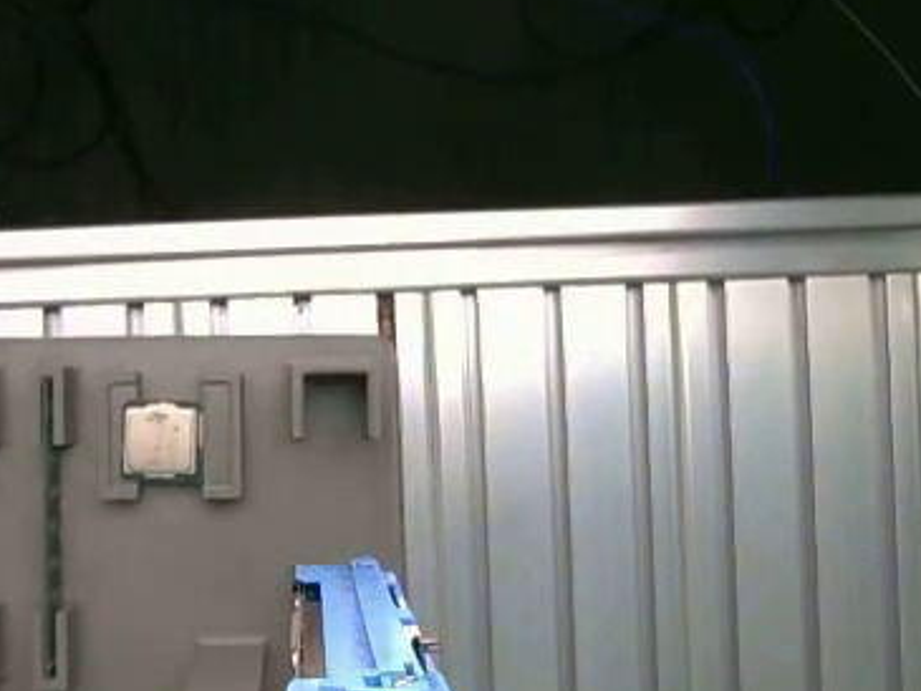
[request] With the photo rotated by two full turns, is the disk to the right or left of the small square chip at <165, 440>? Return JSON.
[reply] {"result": "right"}
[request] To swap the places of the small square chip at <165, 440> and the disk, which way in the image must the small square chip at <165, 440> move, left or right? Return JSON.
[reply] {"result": "right"}
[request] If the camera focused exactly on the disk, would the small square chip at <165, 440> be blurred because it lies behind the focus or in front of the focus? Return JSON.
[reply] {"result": "behind the focus"}
